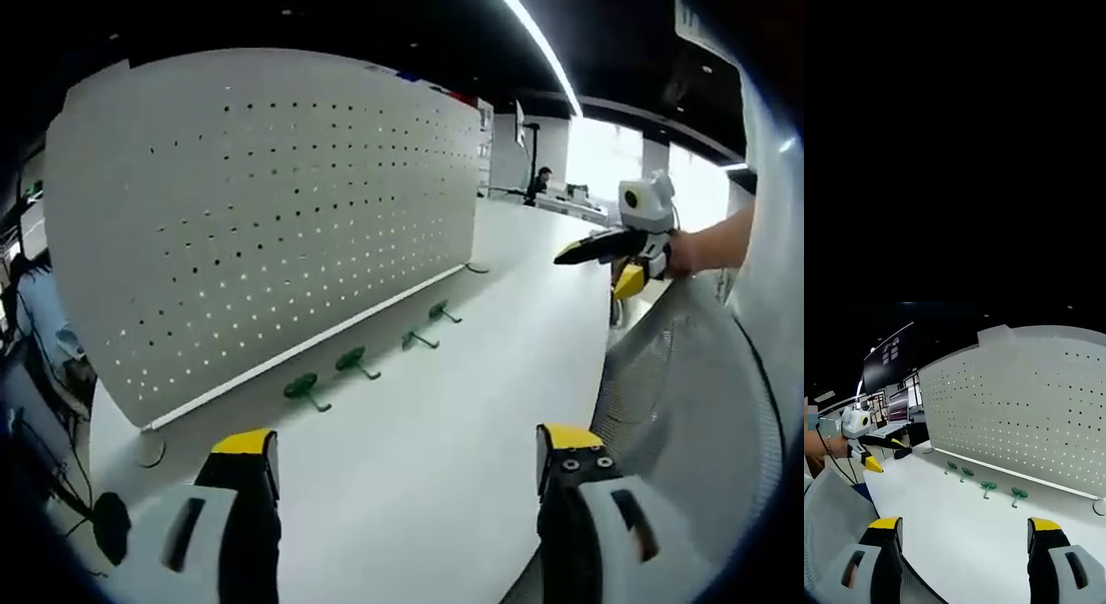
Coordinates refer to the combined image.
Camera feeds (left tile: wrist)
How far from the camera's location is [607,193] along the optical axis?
3664mm

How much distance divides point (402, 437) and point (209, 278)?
0.823 feet

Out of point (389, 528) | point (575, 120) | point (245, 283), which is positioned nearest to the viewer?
point (389, 528)

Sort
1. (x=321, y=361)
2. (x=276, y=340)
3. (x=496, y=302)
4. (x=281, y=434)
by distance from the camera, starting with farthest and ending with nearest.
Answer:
(x=496, y=302) > (x=321, y=361) > (x=276, y=340) > (x=281, y=434)

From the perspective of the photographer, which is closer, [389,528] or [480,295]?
[389,528]

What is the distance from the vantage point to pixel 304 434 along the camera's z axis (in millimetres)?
230

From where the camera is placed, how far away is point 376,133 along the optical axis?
0.302m

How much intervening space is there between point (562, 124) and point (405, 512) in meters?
6.142

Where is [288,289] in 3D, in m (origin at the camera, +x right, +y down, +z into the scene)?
(-0.141, -0.023, 0.298)

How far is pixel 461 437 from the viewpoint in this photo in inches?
9.22

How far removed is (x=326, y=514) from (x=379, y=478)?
2.29 inches

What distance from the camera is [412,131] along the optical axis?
0.344 metres

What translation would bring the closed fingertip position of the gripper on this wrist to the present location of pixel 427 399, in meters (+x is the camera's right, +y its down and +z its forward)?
(0.027, 0.050, 0.154)

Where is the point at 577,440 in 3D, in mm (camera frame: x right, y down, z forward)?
(66, 50, 76)

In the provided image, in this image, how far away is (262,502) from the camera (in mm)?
57

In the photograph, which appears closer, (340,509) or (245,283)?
(340,509)

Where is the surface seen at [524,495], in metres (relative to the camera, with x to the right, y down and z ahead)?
(0.103, 0.164, 0.171)

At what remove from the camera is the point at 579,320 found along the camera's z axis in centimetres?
41.3

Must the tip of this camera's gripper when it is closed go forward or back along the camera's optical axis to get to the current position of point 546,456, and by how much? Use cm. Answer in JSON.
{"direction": "back", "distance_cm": 4.9}

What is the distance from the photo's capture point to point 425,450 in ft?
0.726

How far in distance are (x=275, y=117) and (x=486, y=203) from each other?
5.519ft

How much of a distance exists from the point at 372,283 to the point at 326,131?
0.763ft

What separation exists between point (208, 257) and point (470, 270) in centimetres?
52.4

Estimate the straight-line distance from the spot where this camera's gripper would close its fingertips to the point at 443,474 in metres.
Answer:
0.127

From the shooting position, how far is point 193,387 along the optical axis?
0.228 metres

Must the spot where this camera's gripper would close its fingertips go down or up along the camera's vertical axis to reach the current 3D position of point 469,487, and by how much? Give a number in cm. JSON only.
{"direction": "down", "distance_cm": 10.4}

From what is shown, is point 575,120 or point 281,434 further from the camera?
point 575,120
